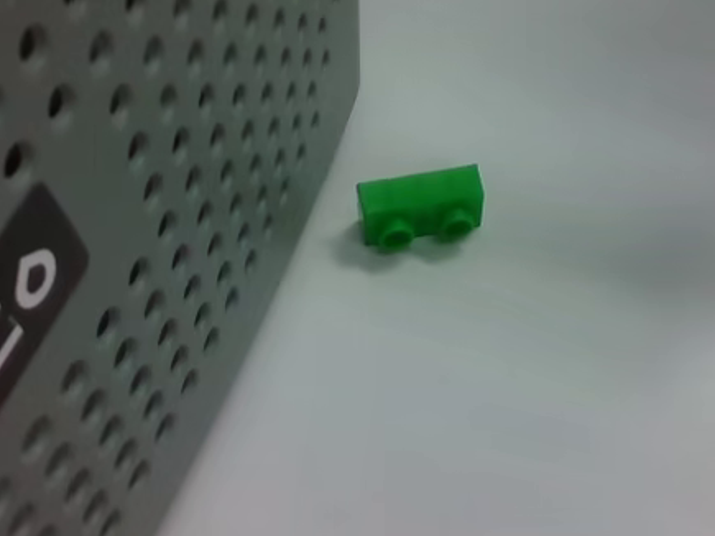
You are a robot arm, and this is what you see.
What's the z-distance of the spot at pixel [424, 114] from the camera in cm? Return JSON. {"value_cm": 28.6}
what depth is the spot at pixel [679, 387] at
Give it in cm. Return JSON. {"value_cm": 23.6}
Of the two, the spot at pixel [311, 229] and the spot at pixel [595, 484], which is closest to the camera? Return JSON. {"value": "spot at pixel [595, 484]"}
